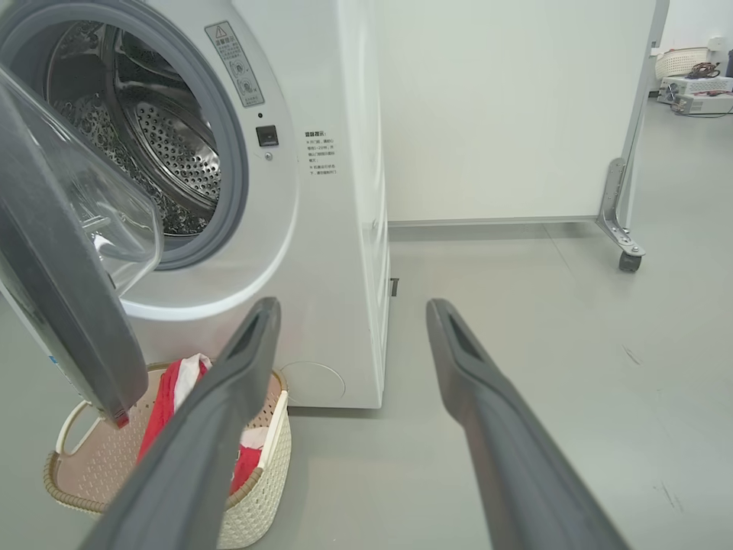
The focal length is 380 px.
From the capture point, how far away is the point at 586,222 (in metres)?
1.03

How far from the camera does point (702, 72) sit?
8.181 ft

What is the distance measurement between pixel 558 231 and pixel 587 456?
73.2 cm

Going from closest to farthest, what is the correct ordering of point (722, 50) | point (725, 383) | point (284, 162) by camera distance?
point (284, 162), point (725, 383), point (722, 50)

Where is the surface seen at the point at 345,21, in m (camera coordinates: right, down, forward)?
(-0.020, -0.231, 0.360)

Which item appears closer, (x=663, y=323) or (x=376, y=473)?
(x=376, y=473)

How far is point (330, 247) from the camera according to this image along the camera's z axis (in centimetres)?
44.2

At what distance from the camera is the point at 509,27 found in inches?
32.83

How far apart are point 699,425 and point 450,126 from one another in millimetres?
745

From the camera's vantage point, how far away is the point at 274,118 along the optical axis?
39.3 cm

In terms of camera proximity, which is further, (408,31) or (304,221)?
(408,31)

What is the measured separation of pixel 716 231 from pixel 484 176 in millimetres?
640

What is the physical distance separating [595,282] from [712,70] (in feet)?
8.55

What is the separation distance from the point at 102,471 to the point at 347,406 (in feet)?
1.16

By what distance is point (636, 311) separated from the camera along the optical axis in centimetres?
78.7

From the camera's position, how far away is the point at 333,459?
0.55 m

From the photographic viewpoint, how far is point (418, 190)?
3.328 ft

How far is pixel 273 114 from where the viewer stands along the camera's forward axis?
15.40 inches

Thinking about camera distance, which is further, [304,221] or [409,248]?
[409,248]

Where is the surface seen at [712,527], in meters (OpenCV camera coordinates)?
(0.413, 0.299, 0.432)

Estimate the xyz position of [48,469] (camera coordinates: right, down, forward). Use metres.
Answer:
(-0.374, 0.228, 0.390)

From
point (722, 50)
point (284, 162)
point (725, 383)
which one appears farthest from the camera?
point (722, 50)

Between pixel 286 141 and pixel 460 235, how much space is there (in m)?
0.82
